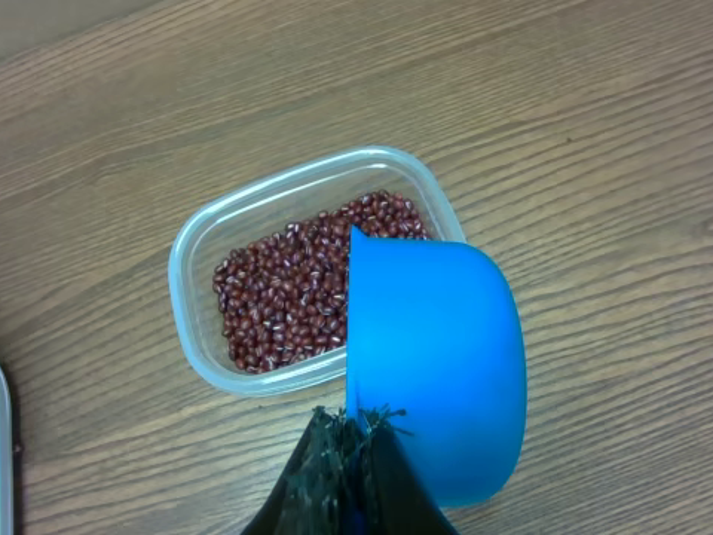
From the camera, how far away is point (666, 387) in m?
0.276

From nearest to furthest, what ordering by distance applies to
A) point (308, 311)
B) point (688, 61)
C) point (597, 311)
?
point (308, 311)
point (597, 311)
point (688, 61)

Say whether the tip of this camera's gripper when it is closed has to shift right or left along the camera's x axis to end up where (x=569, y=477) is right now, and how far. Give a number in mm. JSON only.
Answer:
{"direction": "right", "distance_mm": 119}

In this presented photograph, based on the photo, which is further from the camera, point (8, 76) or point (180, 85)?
point (8, 76)

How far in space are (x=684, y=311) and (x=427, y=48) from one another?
265mm

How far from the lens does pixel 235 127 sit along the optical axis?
15.08 inches

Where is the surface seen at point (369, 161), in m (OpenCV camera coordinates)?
(0.007, -0.061, 0.277)

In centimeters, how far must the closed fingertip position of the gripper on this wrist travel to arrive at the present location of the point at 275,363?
18.0

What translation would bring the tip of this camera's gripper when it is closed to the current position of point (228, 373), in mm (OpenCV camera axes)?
(-65, 19, 148)

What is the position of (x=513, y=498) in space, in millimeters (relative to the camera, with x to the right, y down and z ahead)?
(88, 130, 269)

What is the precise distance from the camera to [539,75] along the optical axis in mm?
360

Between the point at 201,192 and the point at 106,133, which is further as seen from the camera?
the point at 106,133

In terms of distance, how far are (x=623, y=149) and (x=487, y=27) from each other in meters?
0.146

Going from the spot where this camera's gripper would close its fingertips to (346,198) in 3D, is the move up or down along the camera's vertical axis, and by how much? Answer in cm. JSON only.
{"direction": "up", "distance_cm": 7.8}

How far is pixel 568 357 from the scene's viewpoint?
290mm

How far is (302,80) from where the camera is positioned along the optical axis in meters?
0.390

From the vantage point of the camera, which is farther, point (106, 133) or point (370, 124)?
point (106, 133)

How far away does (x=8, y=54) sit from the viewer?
44.6 cm

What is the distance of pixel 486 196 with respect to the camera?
1.092 feet

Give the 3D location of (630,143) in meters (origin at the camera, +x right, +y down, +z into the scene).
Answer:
(0.191, -0.087, 0.331)

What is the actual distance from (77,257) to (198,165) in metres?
0.113

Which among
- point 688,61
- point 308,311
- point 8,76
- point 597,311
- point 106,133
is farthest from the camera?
point 8,76

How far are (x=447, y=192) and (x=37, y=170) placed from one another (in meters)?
0.333

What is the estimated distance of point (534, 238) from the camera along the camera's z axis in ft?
1.043

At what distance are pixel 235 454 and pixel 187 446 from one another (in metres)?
0.032

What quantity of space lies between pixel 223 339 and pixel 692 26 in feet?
1.335

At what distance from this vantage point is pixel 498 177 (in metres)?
0.336
